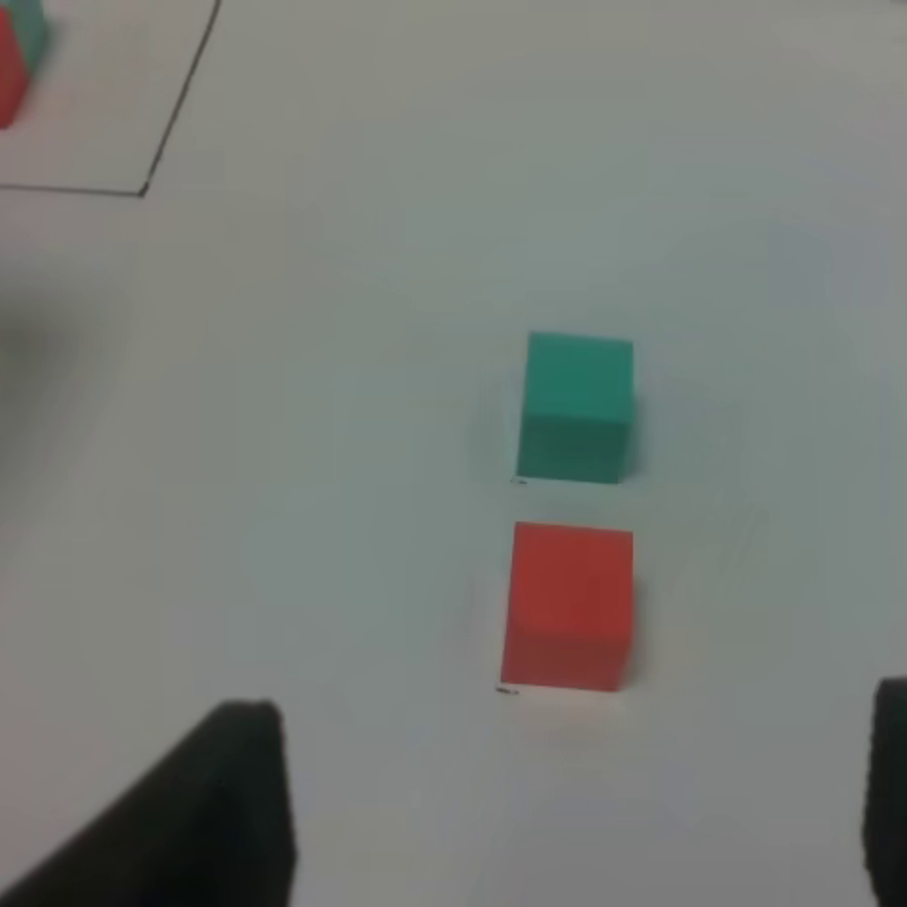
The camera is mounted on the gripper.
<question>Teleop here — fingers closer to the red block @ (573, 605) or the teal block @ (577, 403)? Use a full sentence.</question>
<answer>When the red block @ (573, 605) and the teal block @ (577, 403) are compared by distance to the fingertips, the closer is the red block.</answer>
